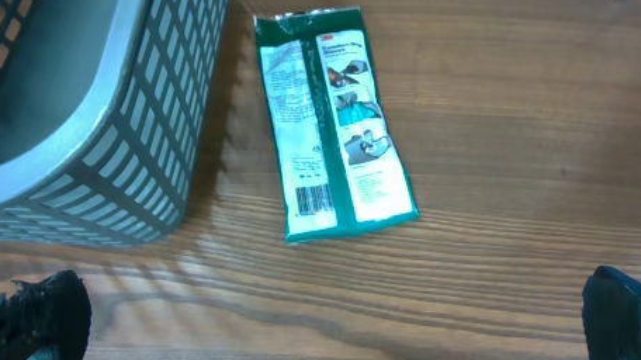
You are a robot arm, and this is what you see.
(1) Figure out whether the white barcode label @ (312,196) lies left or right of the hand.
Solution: left
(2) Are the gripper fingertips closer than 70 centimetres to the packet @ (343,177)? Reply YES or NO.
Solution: YES
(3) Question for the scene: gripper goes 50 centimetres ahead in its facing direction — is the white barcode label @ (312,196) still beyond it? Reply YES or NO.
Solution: NO
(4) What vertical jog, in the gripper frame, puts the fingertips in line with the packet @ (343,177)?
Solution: 18.1 centimetres down
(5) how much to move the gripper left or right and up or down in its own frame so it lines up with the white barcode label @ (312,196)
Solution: 3.5 centimetres to the left, 19.3 centimetres down
